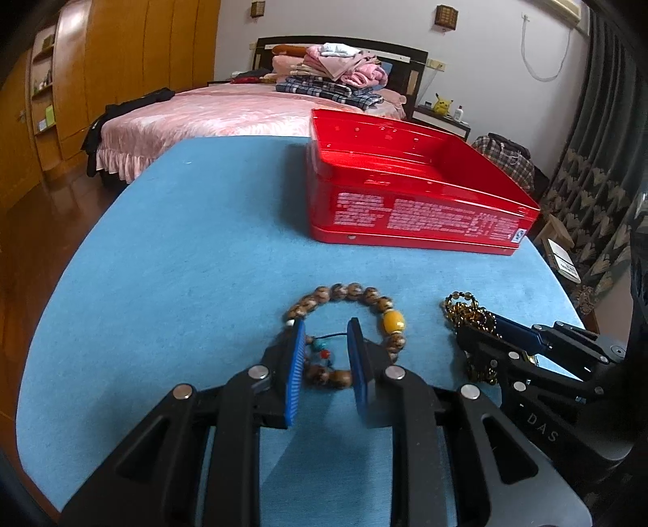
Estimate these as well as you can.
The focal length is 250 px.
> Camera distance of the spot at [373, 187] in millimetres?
166
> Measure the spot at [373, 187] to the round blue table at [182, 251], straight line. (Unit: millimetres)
153
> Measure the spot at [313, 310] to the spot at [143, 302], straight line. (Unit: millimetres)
119
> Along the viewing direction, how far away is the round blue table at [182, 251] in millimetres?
174
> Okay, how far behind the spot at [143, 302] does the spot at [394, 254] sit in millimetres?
66
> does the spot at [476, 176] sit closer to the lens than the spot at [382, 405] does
No
